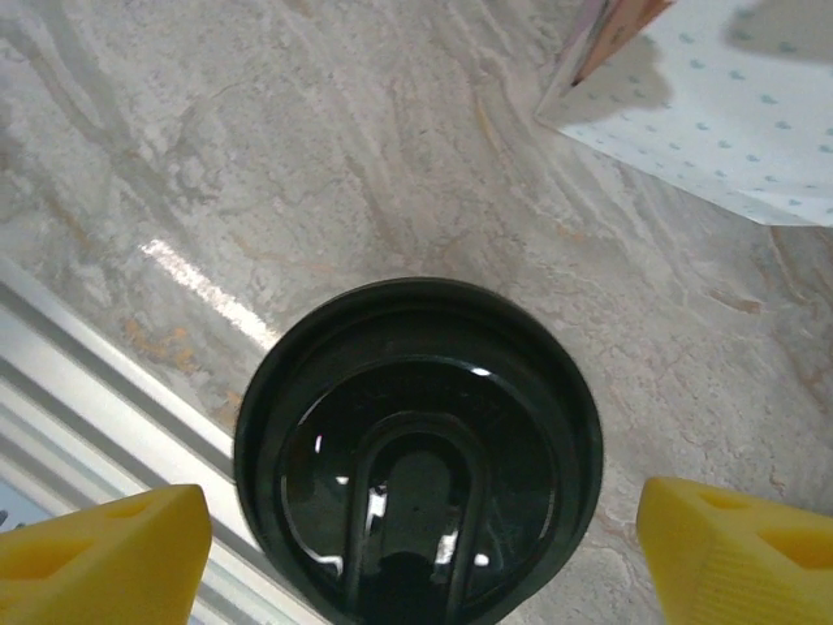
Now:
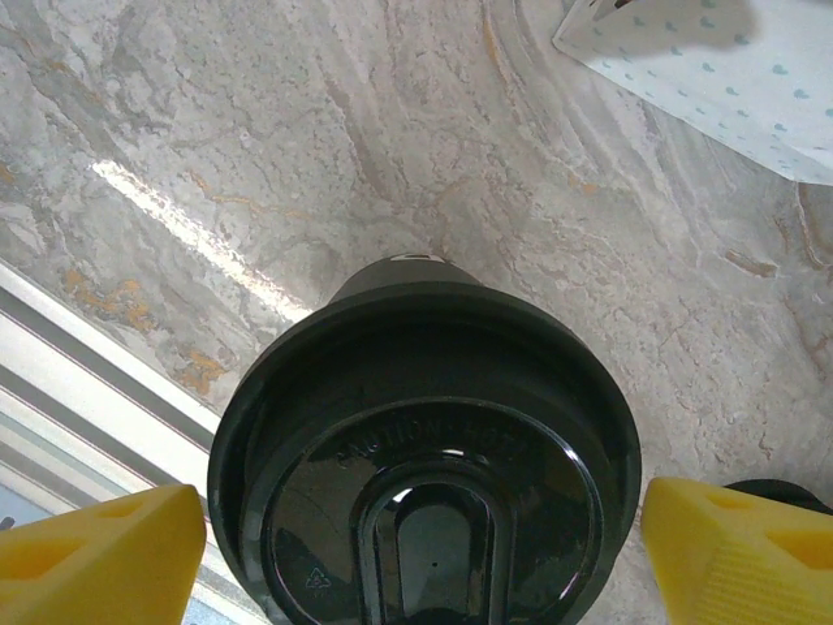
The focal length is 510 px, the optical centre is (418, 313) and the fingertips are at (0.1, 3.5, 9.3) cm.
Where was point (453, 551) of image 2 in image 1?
[433, 499]
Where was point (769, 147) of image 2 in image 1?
[727, 194]
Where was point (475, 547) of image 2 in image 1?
[449, 500]
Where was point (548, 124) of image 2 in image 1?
[536, 184]
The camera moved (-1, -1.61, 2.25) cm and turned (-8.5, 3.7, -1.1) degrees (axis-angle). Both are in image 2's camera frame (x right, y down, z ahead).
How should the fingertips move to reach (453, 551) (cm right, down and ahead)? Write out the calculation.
Same point in image 1: (433, 499)
Lens distortion: small
Corrected for the turn = (433, 499) rotated by (8.5, -3.7, 1.1) degrees = (397, 417)
Parallax in y = 417 − 551 = -134 px
Pixels from centre = 417 − 313 = 104 px
Depth = (focal length × move down − pixels from centre × move ahead) / parallax = (510 × (-1.61) − 104 × 2.25) / (-134) = (-821.1 − 234) / (-134) = -1055.1 / (-134) = 7.9 cm
Right of the camera = (x − centre x) × depth / focal length = (453 − 418) × 7.9 / 510 = 0.5 cm
Down from the camera = (y − centre y) × depth / focal length = (551 − 313) × 7.9 / 510 = 3.7 cm
Offset = (right, down, depth) − fingertips = (0.5, 3.7, 7.9) − (0.1, 3.5, 9.3) = (0.4, 0.2, -1.4) cm
Between the fingers? yes
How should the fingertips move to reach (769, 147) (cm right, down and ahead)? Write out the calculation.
Same point in image 1: (727, 194)
Lens distortion: small
Corrected for the turn = (727, 194) rotated by (8.5, -3.7, 1.1) degrees = (699, 123)
Parallax in x = 699 − 769 = -70 px
Pixels from centre = 699 − 418 = 281 px
Depth = (focal length × move right − pixels from centre × move ahead) / parallax = (510 × (-1) − 281 × 2.25) / (-70) = (-510 − 632.25) / (-70) = -1142.25 / (-70) = 16.3 cm
Right of the camera ≈ 11.4 cm
Down from the camera ≈ -5.4 cm
Offset = (right, down, depth) − fingertips = (11.4, -5.4, 16.3) − (0.1, 3.5, 9.3) = (11.3, -8.9, 7.0) cm
Between the fingers? no
